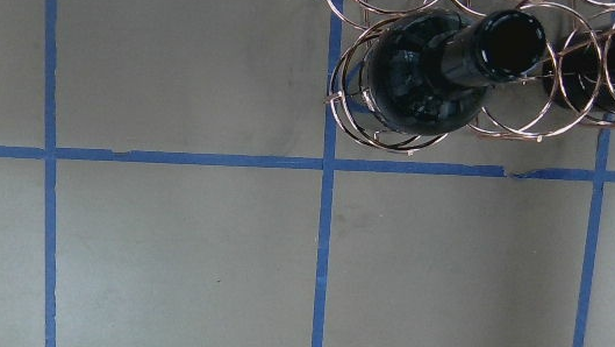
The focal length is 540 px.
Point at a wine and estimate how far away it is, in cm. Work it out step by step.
Pixel: (421, 82)
Edges: (446, 132), (448, 11)
Size in pixels = √((448 - 446)² + (132 - 11)²) = 121 px
Real size ≈ 6.6 cm
Depth = focal length × real size / size in pixels = 540 × 6.6 / 121 = 29.5 cm
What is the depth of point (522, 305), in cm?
48.7
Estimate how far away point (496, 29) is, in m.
0.21
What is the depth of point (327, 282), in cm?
48.6
